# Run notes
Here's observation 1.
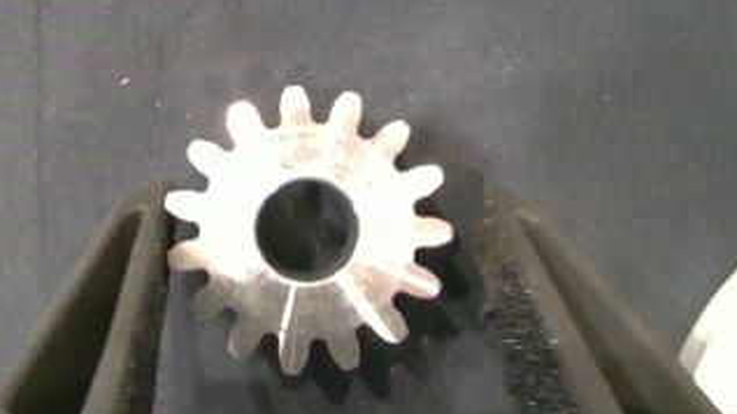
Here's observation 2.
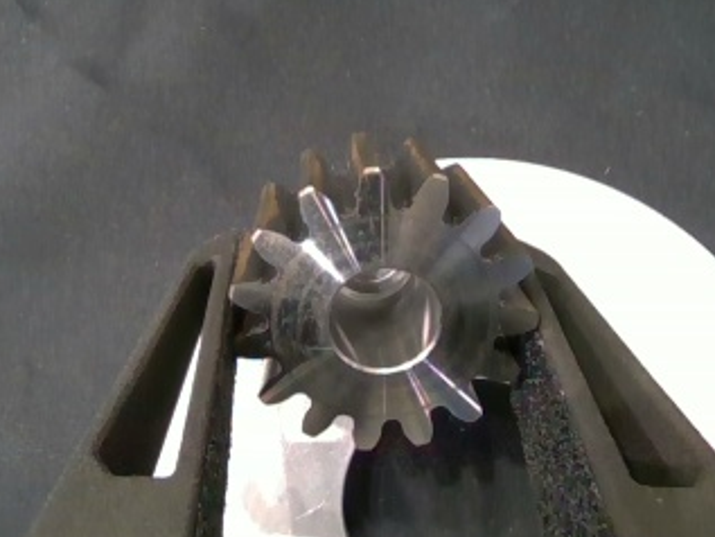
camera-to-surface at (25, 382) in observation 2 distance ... 5.9 inches.
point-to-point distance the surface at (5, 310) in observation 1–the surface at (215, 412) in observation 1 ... 1.7 inches.
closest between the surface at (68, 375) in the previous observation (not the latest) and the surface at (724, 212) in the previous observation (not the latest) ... The surface at (68, 375) in the previous observation (not the latest).
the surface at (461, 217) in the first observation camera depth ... 5.4 inches.
